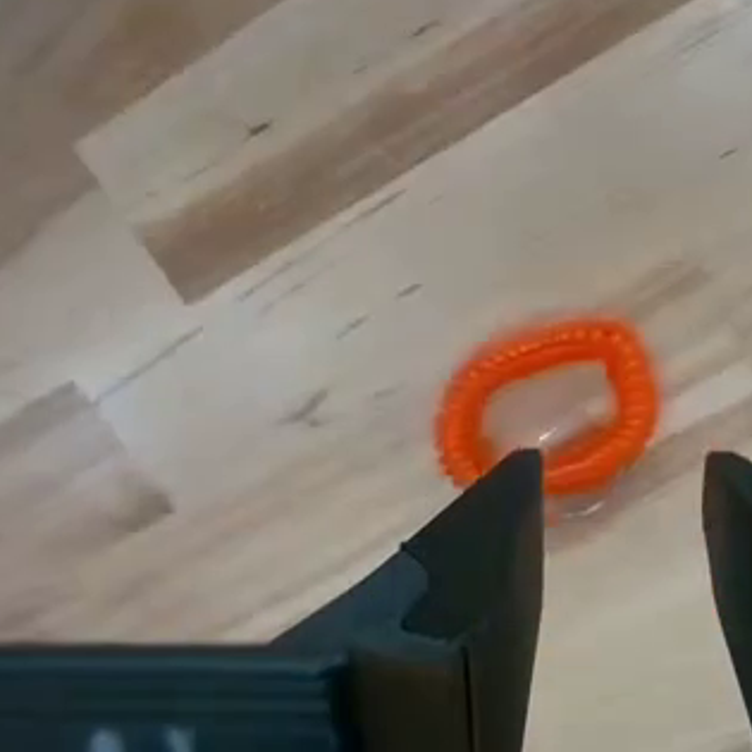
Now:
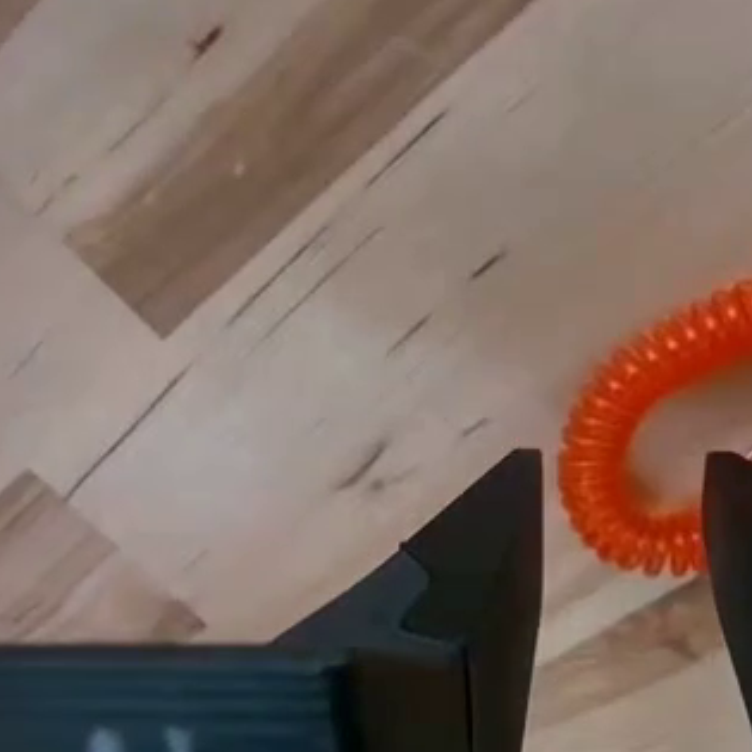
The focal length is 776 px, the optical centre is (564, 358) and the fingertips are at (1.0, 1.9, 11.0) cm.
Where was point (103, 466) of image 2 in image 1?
[128, 384]
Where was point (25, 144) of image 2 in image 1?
[124, 170]
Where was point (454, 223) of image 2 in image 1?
[392, 261]
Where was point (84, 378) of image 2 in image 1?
[127, 323]
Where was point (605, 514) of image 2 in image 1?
[459, 455]
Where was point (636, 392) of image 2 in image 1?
[488, 383]
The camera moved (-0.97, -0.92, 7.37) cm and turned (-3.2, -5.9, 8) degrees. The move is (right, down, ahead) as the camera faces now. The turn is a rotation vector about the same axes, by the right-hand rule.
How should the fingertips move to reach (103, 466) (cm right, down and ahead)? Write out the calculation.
Same point in image 1: (128, 384)
Lens distortion: small
Corrected for the turn = (128, 384) rotated by (3.2, 5.9, -8) degrees = (233, 392)
Disparity in x = 233 - 103 = 130 px
Pixels from centre = 233 - 564 = -331 px
Depth = (focal length · move right - pixels from centre · move ahead) / disparity = (776 · (-0.97) - (-331) · 7.37) / 130 = (-752.72 - (-2439.47)) / 130 = 1686.75 / 130 = 13.0 cm
Right of the camera = (x - centre x) · depth / focal length = (103 - 564) · 13.0 / 776 = -7.7 cm
Down from the camera = (y - centre y) · depth / focal length = (466 - 358) · 13.0 / 776 = 1.8 cm
Offset = (right, down, depth) - fingertips = (-7.7, 1.8, 13.0) - (1.0, 1.9, 11.0) = (-8.7, -0.1, 2.0) cm
Between the fingers? no
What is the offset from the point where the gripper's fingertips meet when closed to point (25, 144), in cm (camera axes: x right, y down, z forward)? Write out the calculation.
Same point in image 1: (124, 170)
Lens distortion: small
Corrected for the turn = (124, 170) rotated by (3.2, 5.9, -8) degrees = (196, 190)
Disparity in x = 196 - 25 = 171 px
Pixels from centre = 196 - 564 = -368 px
Depth = (focal length · move right - pixels from centre · move ahead) / disparity = (776 · (-0.97) - (-368) · 7.37) / 171 = (-752.72 - (-2712.16)) / 171 = 1959.44 / 171 = 11.5 cm
Right of the camera = (x - centre x) · depth / focal length = (25 - 564) · 11.5 / 776 = -8.0 cm
Down from the camera = (y - centre y) · depth / focal length = (144 - 358) · 11.5 / 776 = -3.2 cm
Offset = (right, down, depth) - fingertips = (-8.0, -3.2, 11.5) - (1.0, 1.9, 11.0) = (-9.0, -5.1, 0.5) cm
Between the fingers? no
